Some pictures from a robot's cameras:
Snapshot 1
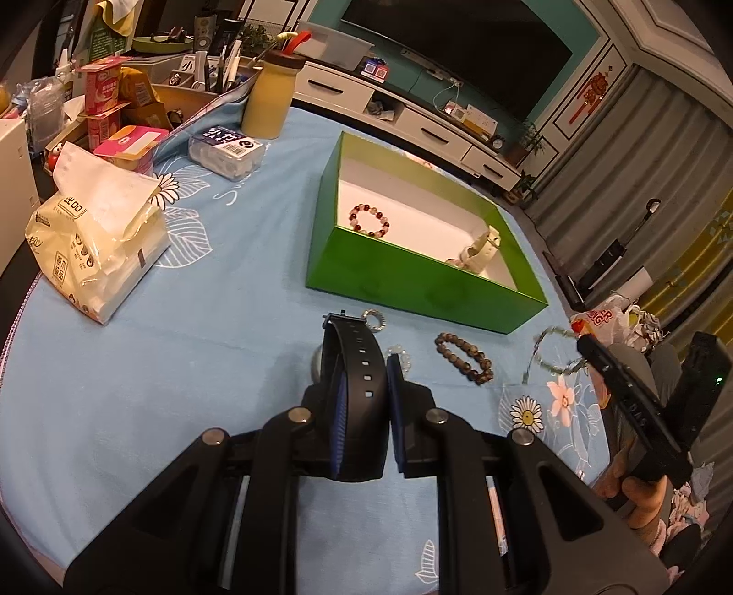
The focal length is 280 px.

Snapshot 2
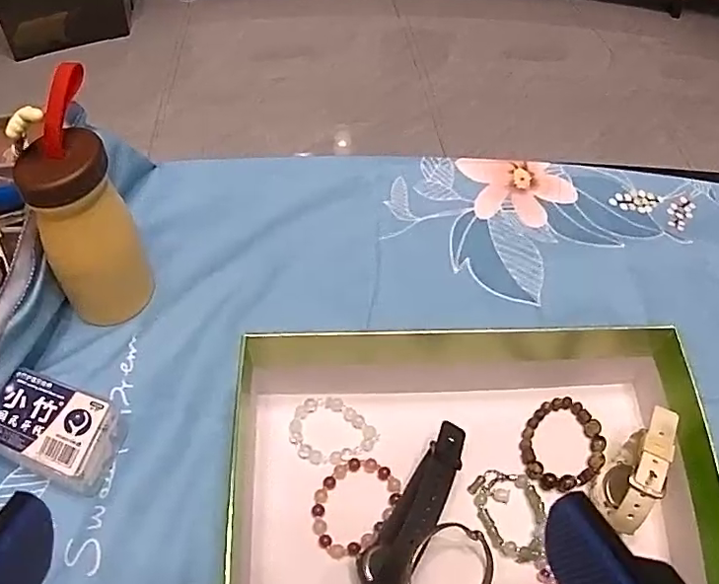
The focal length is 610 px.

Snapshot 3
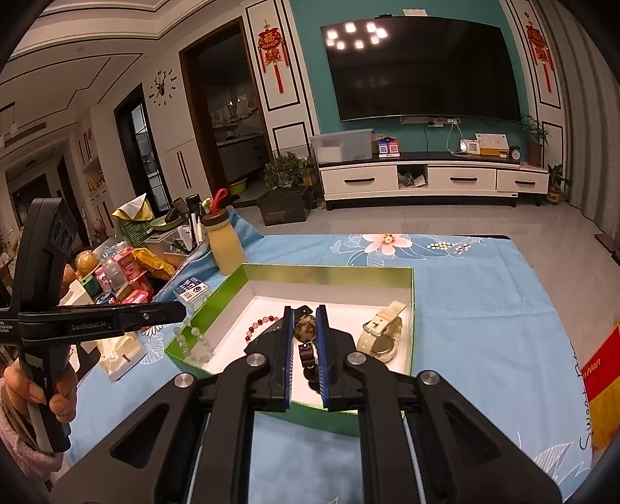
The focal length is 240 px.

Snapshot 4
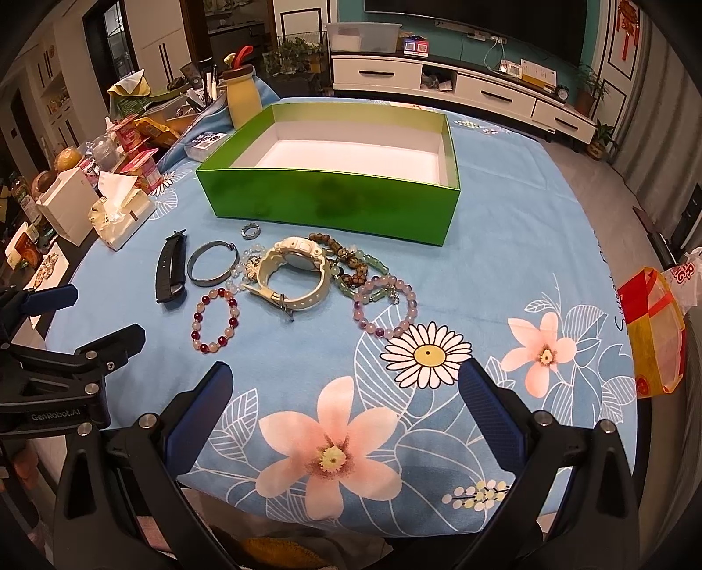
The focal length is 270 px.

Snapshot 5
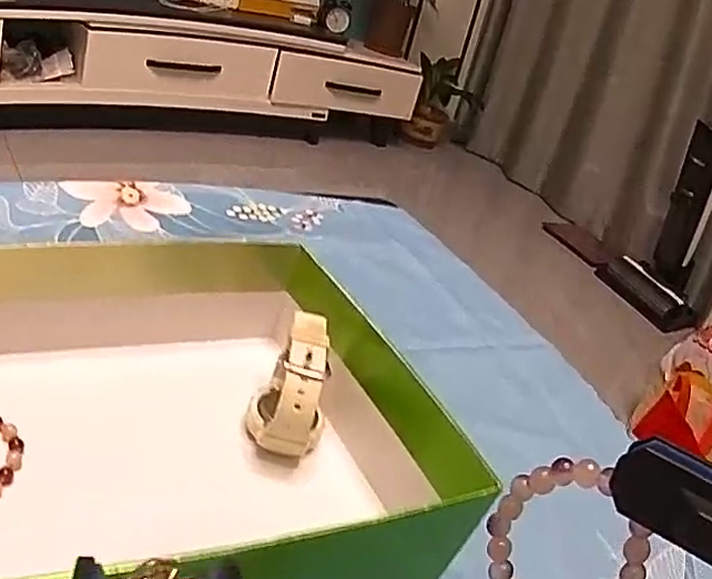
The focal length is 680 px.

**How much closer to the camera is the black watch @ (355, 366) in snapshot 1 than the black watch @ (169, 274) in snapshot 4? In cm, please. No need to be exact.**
12 cm

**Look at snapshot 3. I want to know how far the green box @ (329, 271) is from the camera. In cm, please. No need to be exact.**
34 cm

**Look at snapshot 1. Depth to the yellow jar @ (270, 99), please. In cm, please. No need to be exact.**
32 cm

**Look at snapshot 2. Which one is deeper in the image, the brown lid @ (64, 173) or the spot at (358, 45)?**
the spot at (358, 45)

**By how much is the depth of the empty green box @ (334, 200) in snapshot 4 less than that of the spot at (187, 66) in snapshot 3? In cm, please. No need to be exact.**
161 cm

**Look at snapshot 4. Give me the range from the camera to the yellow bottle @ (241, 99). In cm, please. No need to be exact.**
41 cm

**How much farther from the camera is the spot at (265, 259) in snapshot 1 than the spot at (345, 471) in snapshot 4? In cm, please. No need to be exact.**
8 cm

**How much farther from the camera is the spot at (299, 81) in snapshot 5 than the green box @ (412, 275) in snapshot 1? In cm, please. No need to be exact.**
190 cm

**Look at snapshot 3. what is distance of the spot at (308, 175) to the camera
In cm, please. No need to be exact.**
199 cm

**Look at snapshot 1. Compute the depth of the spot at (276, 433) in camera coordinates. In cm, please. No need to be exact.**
7 cm

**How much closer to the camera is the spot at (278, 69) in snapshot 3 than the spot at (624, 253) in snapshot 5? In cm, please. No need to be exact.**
73 cm

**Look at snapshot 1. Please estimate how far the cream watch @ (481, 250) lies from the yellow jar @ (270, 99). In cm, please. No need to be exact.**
37 cm

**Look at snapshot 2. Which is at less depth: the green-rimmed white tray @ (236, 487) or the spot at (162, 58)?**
the green-rimmed white tray @ (236, 487)

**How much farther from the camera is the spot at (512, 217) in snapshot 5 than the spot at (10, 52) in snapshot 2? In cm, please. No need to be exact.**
89 cm

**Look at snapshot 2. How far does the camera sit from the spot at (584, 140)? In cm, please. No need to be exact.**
132 cm

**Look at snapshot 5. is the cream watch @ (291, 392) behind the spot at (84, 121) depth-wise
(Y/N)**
N

